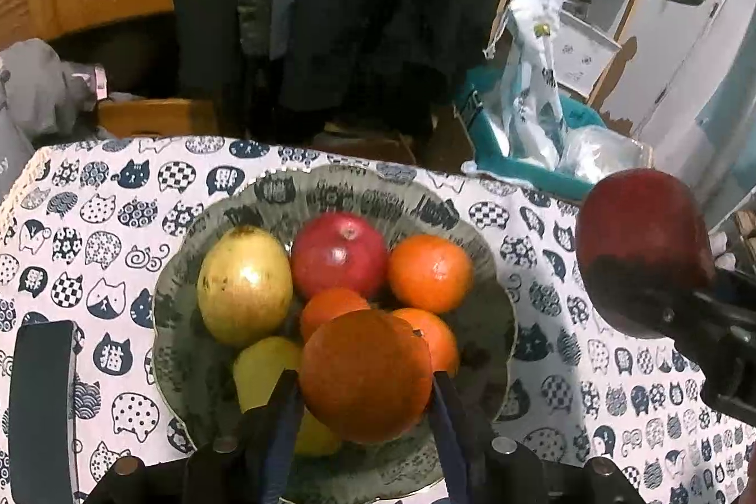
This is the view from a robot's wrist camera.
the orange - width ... 4.2 cm
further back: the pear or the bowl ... The bowl
